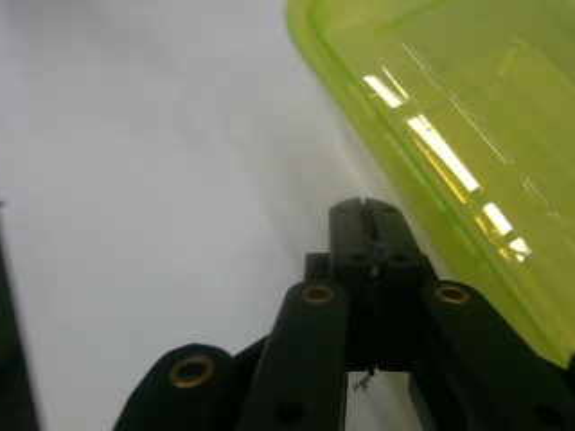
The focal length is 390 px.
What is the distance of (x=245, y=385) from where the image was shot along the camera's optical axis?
62mm

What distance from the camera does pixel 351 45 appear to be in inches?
6.22

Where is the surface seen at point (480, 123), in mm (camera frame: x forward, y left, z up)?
(137, -71, 34)

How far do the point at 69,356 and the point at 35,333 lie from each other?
0.046 feet

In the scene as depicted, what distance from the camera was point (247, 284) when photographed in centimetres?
12.4

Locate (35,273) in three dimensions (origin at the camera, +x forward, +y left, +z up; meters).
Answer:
(0.134, 0.081, -0.019)

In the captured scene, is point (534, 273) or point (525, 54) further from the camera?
point (525, 54)

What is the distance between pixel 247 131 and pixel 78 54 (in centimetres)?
8.5

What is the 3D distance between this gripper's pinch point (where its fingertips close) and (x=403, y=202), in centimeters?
2.9

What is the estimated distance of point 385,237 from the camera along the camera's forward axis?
0.084 meters

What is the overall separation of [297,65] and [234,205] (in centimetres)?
6.5

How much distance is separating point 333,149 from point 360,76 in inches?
1.39

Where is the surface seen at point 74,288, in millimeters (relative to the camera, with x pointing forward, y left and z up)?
(130, 67, -23)

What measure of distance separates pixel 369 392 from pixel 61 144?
139 millimetres

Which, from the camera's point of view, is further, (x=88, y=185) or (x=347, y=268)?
(x=88, y=185)

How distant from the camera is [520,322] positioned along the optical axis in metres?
0.109

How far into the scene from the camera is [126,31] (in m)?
0.174

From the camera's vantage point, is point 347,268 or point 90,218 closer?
point 347,268

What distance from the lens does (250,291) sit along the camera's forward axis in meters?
0.123

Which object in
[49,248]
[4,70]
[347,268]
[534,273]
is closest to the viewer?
[347,268]

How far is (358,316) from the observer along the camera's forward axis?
0.077 m

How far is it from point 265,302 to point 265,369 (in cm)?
6.7

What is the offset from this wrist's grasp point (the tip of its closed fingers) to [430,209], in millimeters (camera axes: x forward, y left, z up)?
(15, -29, 9)

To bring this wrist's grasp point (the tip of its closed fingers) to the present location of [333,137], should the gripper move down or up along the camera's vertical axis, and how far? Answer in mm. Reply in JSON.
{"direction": "up", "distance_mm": 35}

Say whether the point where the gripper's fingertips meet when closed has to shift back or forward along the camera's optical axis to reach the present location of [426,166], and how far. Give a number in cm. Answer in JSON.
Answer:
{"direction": "forward", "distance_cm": 2.2}

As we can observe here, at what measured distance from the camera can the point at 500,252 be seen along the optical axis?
118 millimetres

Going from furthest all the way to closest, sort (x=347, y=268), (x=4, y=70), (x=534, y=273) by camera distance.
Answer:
(x=4, y=70) → (x=534, y=273) → (x=347, y=268)
